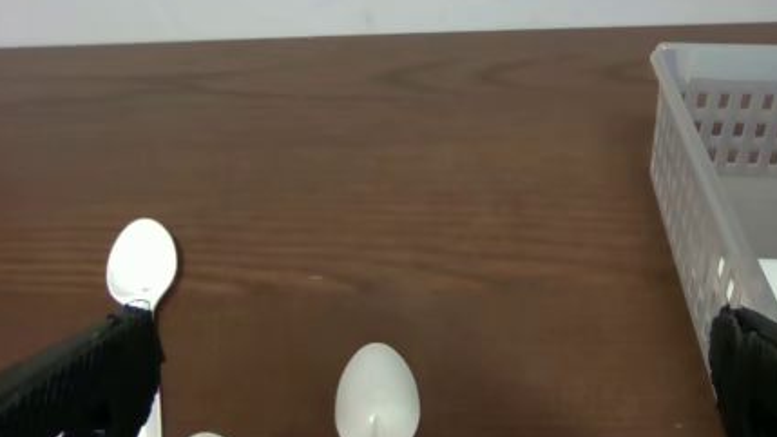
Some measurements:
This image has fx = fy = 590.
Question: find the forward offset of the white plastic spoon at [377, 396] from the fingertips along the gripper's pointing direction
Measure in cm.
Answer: Close to 11.6 centimeters.

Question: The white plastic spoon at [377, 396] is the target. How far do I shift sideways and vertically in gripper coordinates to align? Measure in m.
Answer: It's 0.022 meters left and 0.153 meters down.

